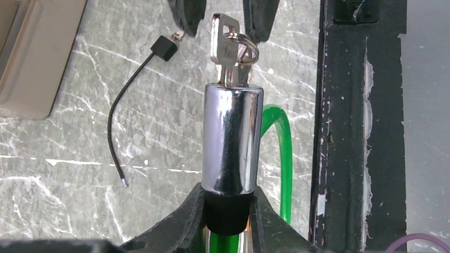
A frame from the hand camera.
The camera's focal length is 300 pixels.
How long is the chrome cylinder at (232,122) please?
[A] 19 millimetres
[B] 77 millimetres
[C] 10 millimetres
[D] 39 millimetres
[D] 39 millimetres
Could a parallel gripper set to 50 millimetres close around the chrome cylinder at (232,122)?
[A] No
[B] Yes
[B] Yes
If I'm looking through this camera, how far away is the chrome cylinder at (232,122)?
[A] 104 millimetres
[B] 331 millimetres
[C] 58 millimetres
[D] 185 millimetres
[A] 104 millimetres
